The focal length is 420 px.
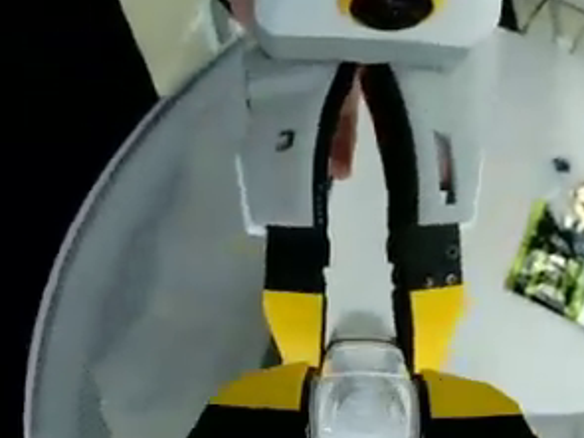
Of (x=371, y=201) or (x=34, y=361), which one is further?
(x=371, y=201)

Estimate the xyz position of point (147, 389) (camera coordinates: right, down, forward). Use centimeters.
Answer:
(-11.9, 13.5, 30.0)

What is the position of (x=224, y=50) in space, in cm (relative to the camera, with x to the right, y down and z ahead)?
(-5.0, -11.4, 27.1)

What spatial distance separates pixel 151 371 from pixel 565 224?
0.432 meters

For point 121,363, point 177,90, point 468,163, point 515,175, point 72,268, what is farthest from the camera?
point 515,175

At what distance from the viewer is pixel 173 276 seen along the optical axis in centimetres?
31.3

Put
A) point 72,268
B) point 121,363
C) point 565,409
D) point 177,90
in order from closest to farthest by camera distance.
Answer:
point 72,268, point 177,90, point 121,363, point 565,409

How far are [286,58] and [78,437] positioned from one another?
0.258 metres

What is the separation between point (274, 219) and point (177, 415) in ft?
0.831

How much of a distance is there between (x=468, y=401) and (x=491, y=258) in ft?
1.071

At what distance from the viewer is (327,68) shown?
5.58 inches

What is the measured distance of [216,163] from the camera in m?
0.292

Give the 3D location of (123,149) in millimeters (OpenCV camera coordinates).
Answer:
(-106, -40, 243)

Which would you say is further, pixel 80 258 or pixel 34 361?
pixel 80 258

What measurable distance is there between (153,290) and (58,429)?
132 mm

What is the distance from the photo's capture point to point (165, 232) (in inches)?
11.38

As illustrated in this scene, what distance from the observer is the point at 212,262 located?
1.084ft

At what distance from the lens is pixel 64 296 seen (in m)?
0.216

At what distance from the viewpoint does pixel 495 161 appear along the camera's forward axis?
41.7 centimetres

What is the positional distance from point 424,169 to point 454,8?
0.059 metres

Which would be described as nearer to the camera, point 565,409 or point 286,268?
point 286,268

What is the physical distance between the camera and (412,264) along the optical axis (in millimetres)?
143

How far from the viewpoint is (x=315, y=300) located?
0.476ft
